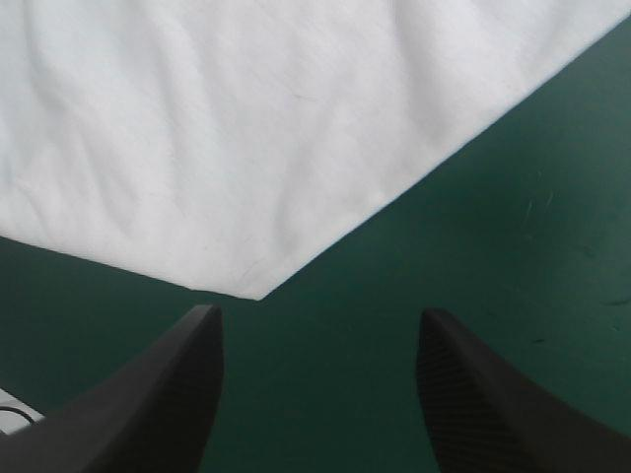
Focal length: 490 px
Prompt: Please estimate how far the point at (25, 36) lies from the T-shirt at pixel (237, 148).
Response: About 4.9 in.

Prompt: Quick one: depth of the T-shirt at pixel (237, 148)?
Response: Looks like 8.5 in.

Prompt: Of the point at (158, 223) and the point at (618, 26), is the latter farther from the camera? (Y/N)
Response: N

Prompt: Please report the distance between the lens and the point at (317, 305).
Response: Roughly 8.7 in from the viewpoint.

